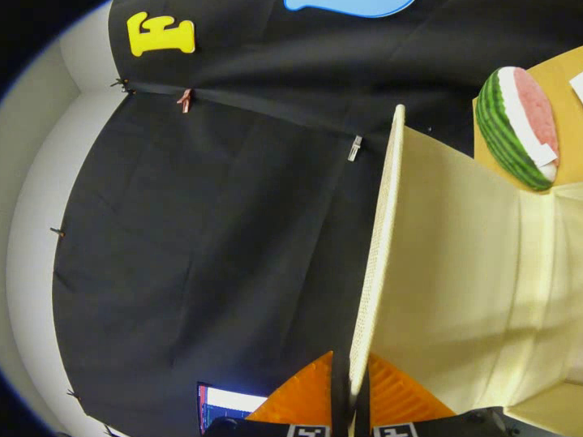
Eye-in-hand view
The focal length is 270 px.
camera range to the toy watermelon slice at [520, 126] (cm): 29
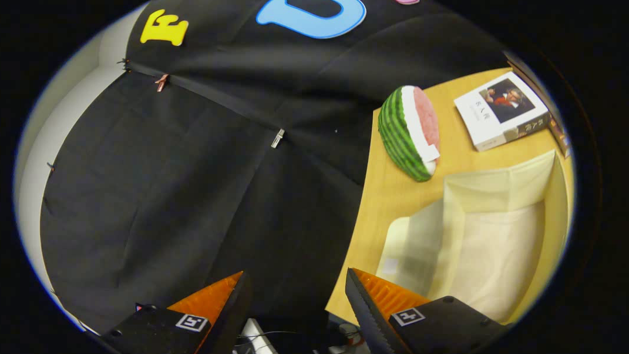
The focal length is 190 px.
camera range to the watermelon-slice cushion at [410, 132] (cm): 39
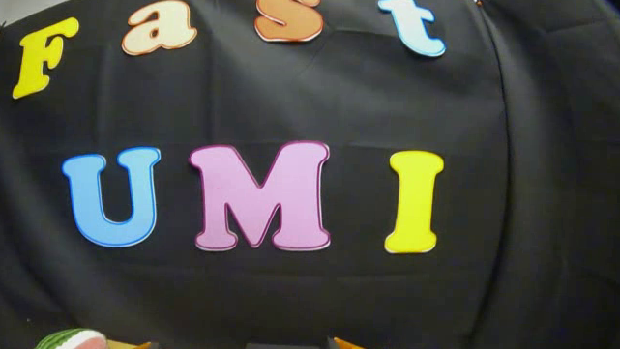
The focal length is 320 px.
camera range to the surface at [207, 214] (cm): 83
